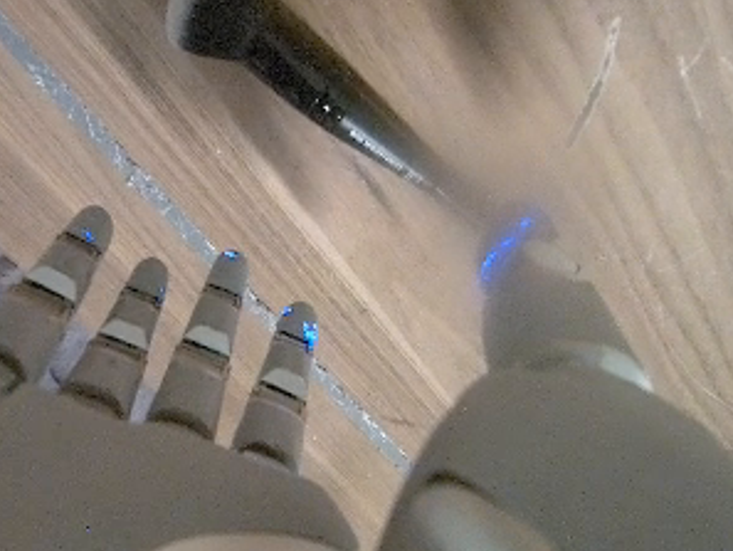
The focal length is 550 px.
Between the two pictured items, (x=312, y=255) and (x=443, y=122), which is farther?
(x=312, y=255)

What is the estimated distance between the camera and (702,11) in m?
0.149

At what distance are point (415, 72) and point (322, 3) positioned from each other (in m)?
0.035

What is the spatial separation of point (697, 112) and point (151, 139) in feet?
0.650

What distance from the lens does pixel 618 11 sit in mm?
153

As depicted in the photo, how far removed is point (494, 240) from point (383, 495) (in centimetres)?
30.7

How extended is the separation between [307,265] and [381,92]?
4.13 inches

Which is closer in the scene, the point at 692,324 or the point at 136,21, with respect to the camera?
the point at 136,21

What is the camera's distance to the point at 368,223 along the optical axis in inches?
9.31

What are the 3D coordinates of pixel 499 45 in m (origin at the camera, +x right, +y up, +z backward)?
(0.034, 0.058, -0.167)

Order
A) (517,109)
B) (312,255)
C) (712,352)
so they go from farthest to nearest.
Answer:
(312,255) → (712,352) → (517,109)

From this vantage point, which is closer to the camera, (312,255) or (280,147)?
(280,147)

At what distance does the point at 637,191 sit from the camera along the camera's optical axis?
0.188 meters

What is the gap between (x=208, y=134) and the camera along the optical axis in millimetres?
230

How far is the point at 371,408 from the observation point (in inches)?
14.22

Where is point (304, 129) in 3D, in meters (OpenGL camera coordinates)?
(-0.025, 0.051, -0.210)

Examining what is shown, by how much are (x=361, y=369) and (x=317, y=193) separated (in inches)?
5.03

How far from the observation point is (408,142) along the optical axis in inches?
7.82

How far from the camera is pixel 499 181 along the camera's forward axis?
0.200 metres

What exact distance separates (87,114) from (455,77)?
0.176 metres

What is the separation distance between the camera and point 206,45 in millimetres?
169

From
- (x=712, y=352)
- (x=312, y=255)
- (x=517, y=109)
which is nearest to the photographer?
(x=517, y=109)

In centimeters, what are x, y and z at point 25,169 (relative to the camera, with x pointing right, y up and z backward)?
(-21.5, 6.4, -30.9)
